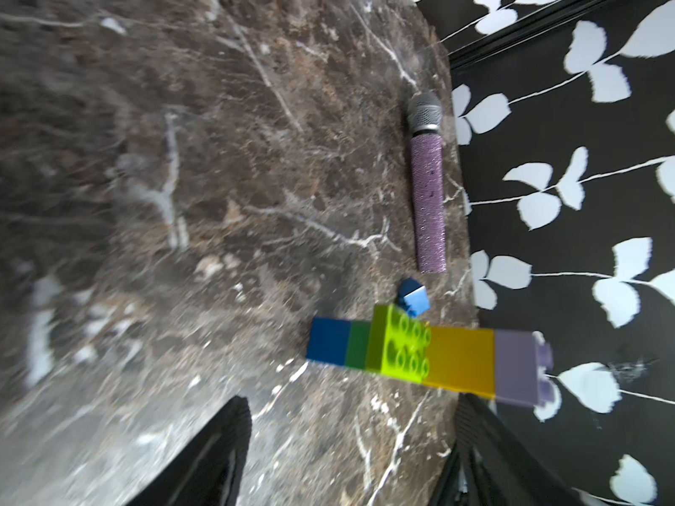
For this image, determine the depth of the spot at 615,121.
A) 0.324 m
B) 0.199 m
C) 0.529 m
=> C
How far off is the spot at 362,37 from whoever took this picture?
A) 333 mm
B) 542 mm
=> A
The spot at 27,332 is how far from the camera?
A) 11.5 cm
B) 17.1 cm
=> A
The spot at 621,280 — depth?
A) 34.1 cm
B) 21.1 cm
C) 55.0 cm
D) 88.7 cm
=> C
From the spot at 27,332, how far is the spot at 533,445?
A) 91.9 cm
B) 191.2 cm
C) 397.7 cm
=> A
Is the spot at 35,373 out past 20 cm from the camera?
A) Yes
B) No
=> B
